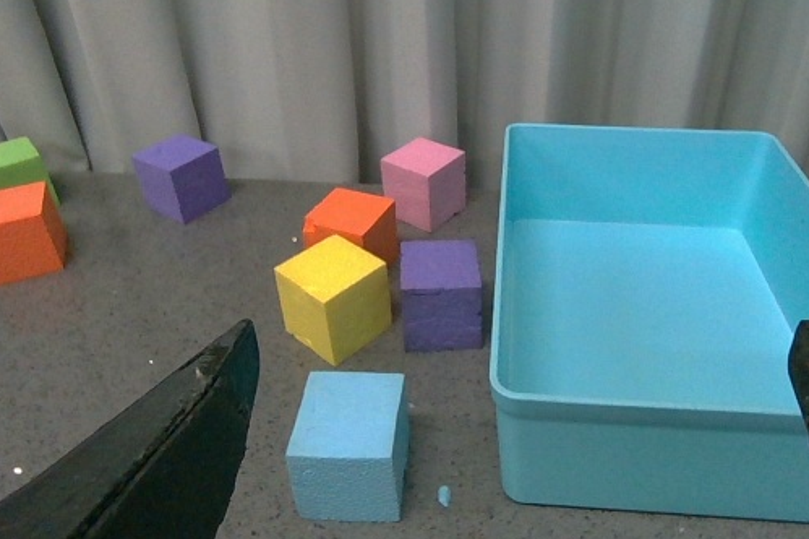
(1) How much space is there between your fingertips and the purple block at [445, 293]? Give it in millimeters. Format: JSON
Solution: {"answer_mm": 363}
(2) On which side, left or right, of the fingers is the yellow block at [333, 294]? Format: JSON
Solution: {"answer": "left"}
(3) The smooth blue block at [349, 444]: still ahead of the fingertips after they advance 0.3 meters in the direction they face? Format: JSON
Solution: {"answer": false}
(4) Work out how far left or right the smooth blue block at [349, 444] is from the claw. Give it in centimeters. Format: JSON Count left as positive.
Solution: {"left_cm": 6.8}
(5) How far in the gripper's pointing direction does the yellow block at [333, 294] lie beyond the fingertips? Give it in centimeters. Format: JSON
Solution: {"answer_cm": 27.6}
